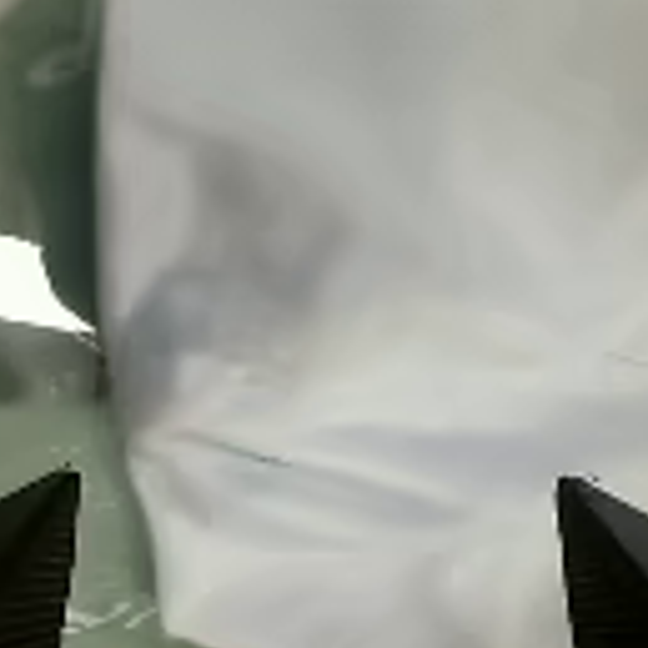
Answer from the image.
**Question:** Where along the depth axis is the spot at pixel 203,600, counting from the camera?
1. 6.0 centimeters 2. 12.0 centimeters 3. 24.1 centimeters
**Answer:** 3

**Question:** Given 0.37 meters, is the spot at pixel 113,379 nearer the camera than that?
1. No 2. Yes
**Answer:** 2

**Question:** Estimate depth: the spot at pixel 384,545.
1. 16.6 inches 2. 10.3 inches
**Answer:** 2

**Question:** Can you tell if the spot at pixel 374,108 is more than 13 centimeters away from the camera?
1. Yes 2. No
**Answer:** 1

